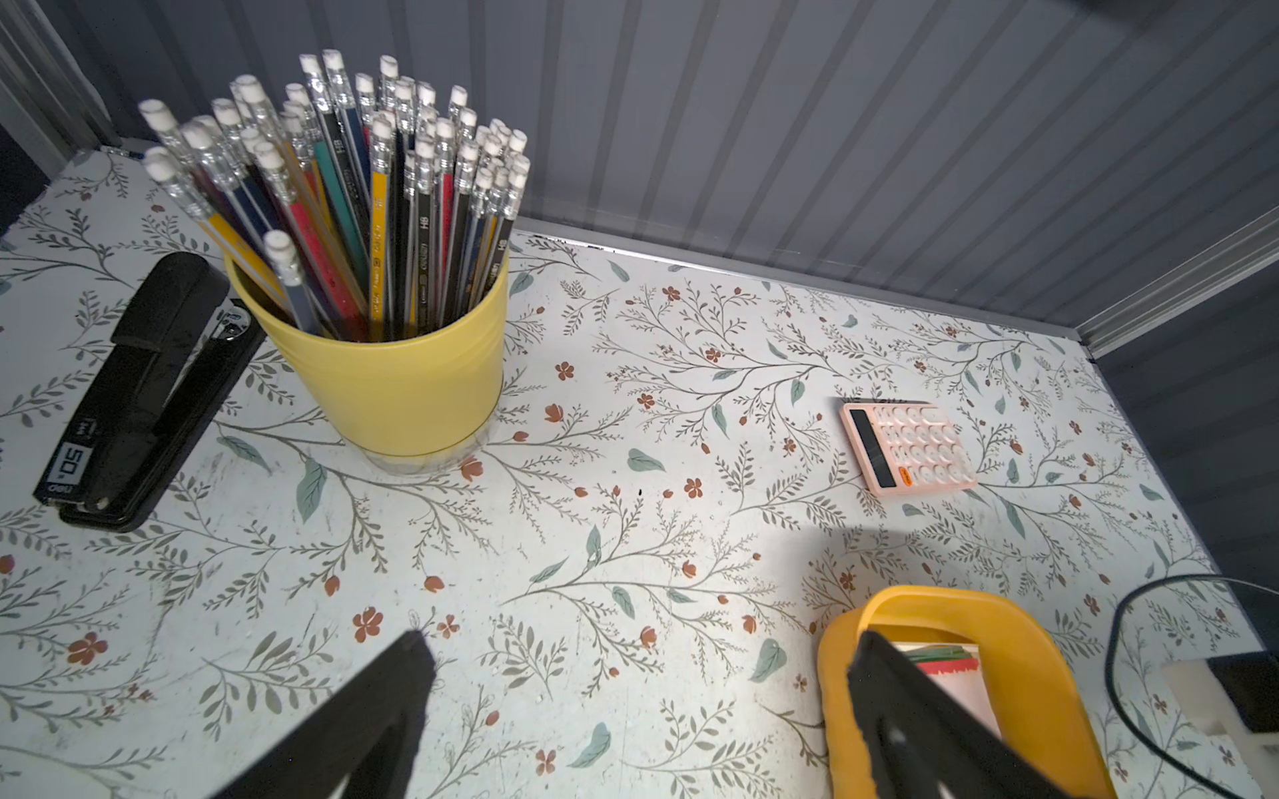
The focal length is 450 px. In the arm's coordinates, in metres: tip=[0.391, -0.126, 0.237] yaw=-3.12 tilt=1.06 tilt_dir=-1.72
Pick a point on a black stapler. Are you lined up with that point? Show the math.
Black stapler: at (188, 334)
Spot straight below the gripper: (535, 687)
Gap right in the image ≈ -0.232 m
Gap up in the image ≈ 0.169 m
Image right, in the arm's axes = (cos(yaw), sin(yaw)) = (cos(-3.12), sin(-3.12)) = (-1.000, -0.022)
Image up, in the arm's axes = (-sin(yaw), cos(yaw)) = (0.022, -1.000)
Move = gap right · image right + gap up · image up = -0.232 · (-1.000, -0.022) + 0.169 · (0.022, -1.000) = (0.236, -0.164) m
Goal = tip + move = (0.391, -0.126) + (0.236, -0.164) = (0.627, -0.290) m
Distance to move = √(0.236² + (-0.164)²) = 0.287 m
Lined up (within 0.02 m)? 0.287 ≥ 0.02, so no
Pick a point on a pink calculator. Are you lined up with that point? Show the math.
Pink calculator: at (908, 447)
Spot straight below the gripper: (535, 687)
Gap right in the image ≈ 0.323 m
Gap up in the image ≈ 0.183 m
Image right, in the arm's axes = (cos(yaw), sin(yaw)) = (cos(-3.12), sin(-3.12)) = (-1.000, -0.022)
Image up, in the arm's axes = (-sin(yaw), cos(yaw)) = (0.022, -1.000)
Move = gap right · image right + gap up · image up = 0.323 · (-1.000, -0.022) + 0.183 · (0.022, -1.000) = (-0.319, -0.190) m
Goal = tip + move = (0.391, -0.126) + (-0.319, -0.190) = (0.072, -0.316) m
Distance to move = √((-0.319)² + (-0.190)²) = 0.371 m
Lined up (within 0.02 m)? 0.371 ≥ 0.02, so no
